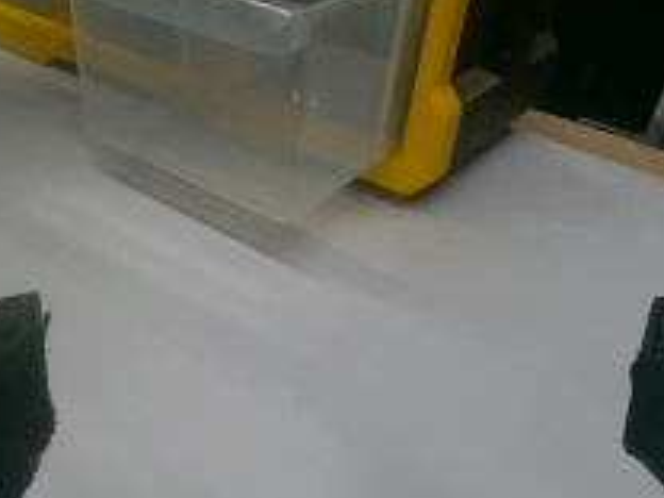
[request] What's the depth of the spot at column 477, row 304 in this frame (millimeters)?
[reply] Relative to the camera, the spot at column 477, row 304 sits at a depth of 272mm.
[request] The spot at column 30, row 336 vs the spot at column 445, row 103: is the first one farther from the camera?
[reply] no
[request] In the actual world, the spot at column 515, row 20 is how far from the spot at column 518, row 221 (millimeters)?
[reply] Straight-line distance, the spot at column 515, row 20 to the spot at column 518, row 221: 95mm.
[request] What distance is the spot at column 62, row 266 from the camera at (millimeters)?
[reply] The spot at column 62, row 266 sits 257mm from the camera.
